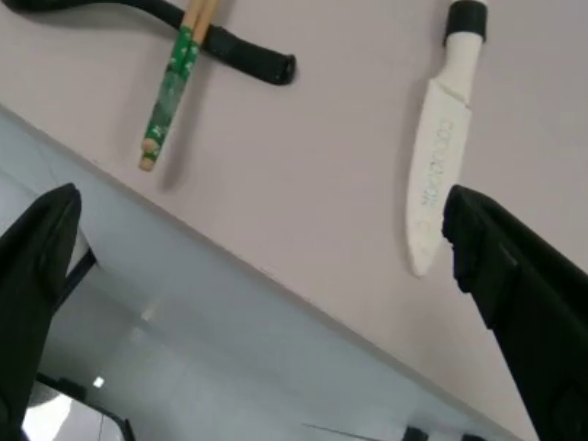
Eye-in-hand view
Is point <571, 99> farther from the camera than point <147, 70>? Answer yes or no. -> yes
What's farther from the viewpoint: point <124, 54> or point <495, 37>? -> point <495, 37>
Estimate the camera's range to point <208, 70>. -> 24.4 centimetres
How far does point <571, 99> sit from point <124, 54>? -> 25.9 centimetres
Which has the larger depth value, point <105, 395> or point <299, 143>? -> point <105, 395>
Measure point <105, 395> to point <299, 143>, straight line. -> 79.1 centimetres
Length of the straight line joining point <495, 37> and point <147, 70>? -> 21.1 centimetres
